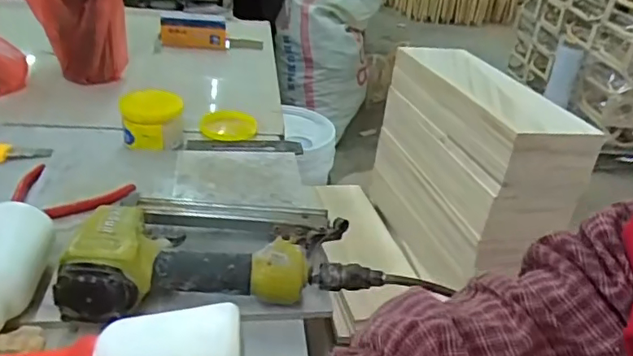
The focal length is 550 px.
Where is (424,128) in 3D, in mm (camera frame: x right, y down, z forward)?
(129, -60, 660)

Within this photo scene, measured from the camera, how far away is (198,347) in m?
0.376

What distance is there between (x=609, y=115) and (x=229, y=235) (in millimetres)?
2059

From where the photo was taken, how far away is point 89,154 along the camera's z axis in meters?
0.681

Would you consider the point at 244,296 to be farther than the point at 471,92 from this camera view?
No

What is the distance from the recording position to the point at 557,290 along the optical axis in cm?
30.3

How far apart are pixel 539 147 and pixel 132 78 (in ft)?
2.758

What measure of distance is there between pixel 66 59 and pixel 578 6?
2471 millimetres

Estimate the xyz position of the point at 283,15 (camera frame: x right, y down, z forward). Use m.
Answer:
(-0.120, -0.595, 2.015)

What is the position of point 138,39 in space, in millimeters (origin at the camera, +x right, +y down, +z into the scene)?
(-335, -261, 1041)

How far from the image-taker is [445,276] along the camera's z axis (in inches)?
24.21

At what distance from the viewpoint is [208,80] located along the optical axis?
1.080 meters

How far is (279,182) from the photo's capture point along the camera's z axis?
662 millimetres

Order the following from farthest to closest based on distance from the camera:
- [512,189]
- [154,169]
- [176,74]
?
1. [176,74]
2. [154,169]
3. [512,189]

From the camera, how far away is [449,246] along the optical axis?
0.602 m

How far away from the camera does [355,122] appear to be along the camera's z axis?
2414 mm

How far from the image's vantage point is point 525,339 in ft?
0.940

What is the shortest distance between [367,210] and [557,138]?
0.292 meters

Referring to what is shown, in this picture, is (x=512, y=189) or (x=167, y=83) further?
(x=167, y=83)

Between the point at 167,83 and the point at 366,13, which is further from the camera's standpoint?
the point at 366,13

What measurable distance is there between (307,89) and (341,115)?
243 millimetres

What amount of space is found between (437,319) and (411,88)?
0.444 m

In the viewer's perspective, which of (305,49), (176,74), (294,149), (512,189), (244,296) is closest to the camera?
(244,296)
